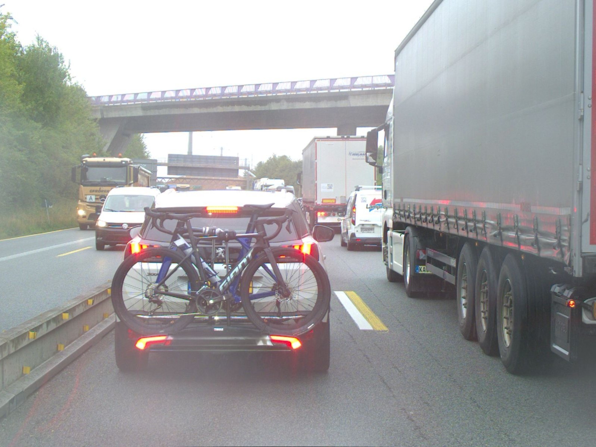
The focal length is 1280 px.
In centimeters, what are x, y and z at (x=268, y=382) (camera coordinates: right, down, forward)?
(-22, 117, 947)

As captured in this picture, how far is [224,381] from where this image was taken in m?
9.45

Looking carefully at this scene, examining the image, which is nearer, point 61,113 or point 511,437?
point 511,437

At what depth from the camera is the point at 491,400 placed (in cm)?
993

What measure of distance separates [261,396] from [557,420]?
7.70 feet

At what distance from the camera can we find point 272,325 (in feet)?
31.4

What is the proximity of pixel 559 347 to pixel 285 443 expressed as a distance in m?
1.91

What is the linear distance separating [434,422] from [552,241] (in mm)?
1868

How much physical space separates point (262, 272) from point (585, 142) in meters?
2.71

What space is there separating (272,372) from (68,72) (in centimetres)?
7230

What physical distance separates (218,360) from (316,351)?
2.40 ft

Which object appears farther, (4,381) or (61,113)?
(61,113)

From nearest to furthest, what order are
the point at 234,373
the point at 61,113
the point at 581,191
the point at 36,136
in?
the point at 581,191, the point at 234,373, the point at 36,136, the point at 61,113

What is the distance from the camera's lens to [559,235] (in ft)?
29.6

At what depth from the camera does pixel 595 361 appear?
26.0 feet

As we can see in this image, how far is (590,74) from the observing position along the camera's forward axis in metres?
7.91

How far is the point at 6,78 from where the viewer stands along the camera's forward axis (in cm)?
6555

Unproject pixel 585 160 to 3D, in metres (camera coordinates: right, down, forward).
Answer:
(1.79, -0.39, 7.97)

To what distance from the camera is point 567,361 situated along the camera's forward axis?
8004mm

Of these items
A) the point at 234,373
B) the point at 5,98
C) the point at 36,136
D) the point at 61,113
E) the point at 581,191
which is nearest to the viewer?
the point at 581,191

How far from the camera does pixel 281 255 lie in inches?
379

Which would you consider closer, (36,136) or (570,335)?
(570,335)

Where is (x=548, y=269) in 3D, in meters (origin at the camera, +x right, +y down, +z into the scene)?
(1.56, 0.29, 7.98)
